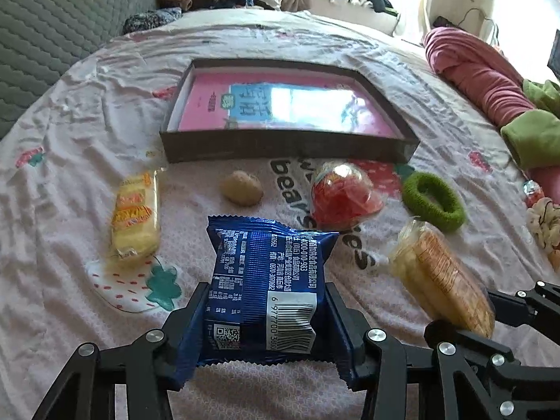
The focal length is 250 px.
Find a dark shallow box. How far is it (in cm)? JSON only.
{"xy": [288, 147], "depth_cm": 25.1}
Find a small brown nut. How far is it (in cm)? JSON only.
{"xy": [241, 187], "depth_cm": 20.8}
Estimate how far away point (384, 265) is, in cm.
18.1
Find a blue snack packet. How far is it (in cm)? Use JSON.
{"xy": [268, 266], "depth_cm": 11.0}
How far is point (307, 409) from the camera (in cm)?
11.6
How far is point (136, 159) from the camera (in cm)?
23.6
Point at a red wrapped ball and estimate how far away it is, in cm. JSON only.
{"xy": [342, 197], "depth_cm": 16.8}
